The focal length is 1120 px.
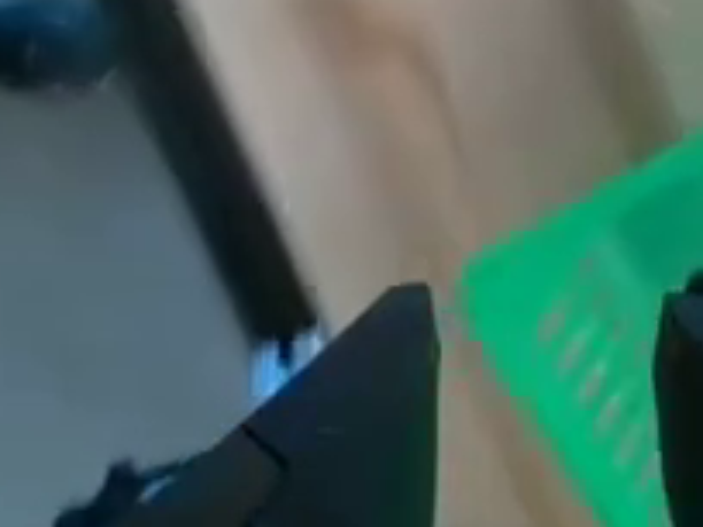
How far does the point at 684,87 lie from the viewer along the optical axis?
225mm

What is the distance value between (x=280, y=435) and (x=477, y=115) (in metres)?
0.175

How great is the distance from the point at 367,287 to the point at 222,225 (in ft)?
0.124

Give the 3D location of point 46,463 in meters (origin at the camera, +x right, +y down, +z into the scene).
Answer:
(-0.350, 0.228, 1.365)

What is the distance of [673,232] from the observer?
0.236m

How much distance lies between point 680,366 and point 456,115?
0.154 metres

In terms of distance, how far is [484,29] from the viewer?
0.234 meters

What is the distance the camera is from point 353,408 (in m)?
0.079

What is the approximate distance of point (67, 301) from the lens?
1.278 meters

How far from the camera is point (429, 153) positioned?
0.248 metres

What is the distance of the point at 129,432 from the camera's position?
1.313 m

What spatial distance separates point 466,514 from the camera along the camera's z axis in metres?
0.274

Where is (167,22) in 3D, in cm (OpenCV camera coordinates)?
(-4.2, -5.6, 25.6)

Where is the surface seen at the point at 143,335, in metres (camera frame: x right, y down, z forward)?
(-0.224, 0.076, 1.262)

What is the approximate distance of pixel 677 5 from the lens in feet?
0.722

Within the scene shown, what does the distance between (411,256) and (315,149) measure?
33mm
